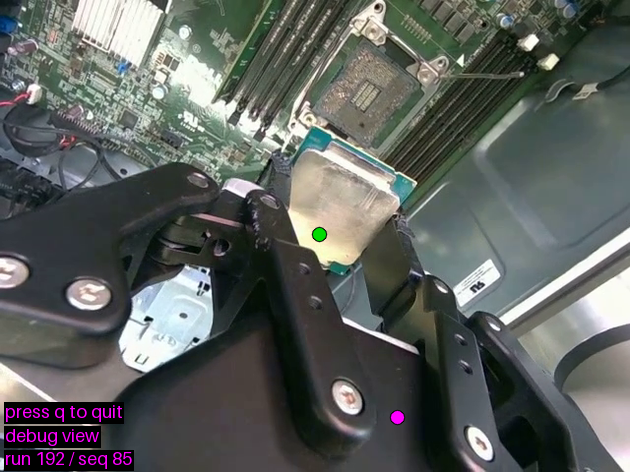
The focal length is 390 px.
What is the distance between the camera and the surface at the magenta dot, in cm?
7.2 cm
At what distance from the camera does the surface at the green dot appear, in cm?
15.2 cm
